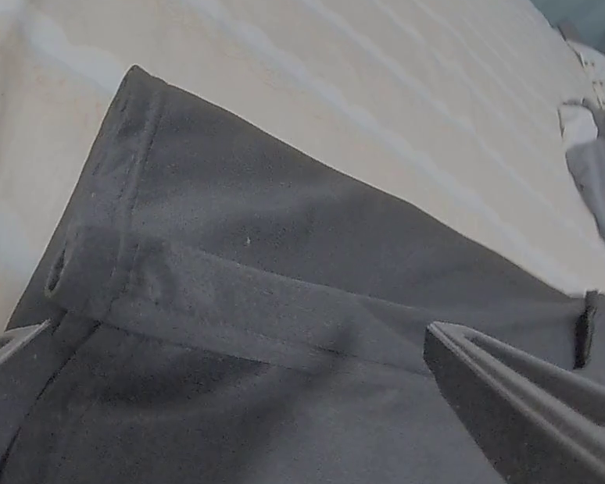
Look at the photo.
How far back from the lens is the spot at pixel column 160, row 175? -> Estimated at 13.1 cm.
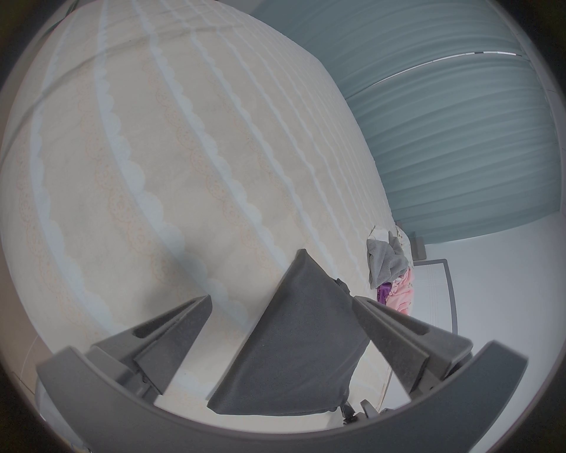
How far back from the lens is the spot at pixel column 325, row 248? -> Estimated at 24.9 cm.
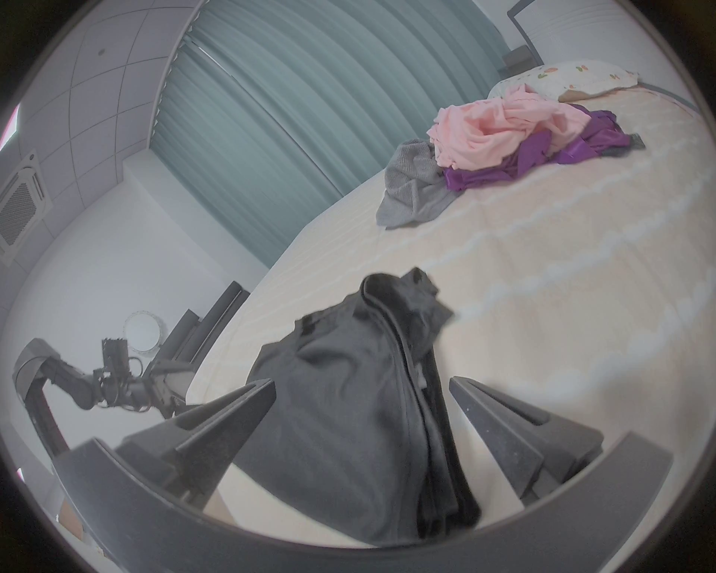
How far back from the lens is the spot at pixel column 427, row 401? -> Estimated at 11.3 cm.
